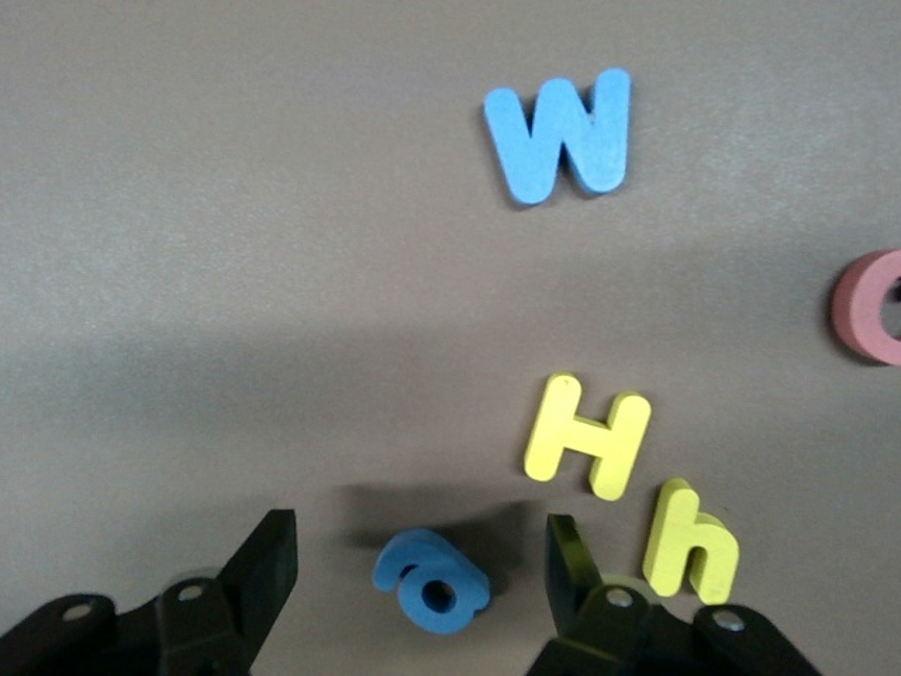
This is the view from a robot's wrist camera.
Prompt: For the small blue foam letter at pixel (593, 137), give the up-or-down offset from the gripper's boresight in the wrist image. Roughly is fine. Don't use digits.
Response: twelve centimetres up

Prompt: If I wanted my jaws lined up with the small blue foam letter at pixel (593, 137), how far would I slide sideways? Roughly is fine. Don't use digits.
Response: five centimetres to the right

